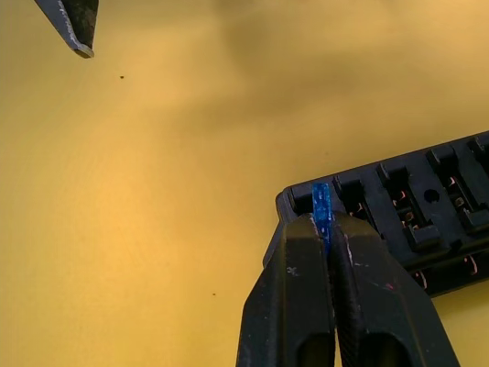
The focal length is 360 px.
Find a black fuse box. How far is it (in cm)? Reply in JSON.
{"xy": [468, 210], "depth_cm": 11.2}
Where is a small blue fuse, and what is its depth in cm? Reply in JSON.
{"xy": [321, 194], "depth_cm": 10.1}
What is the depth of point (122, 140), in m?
0.156
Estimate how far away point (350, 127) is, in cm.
15.4
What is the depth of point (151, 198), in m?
0.143
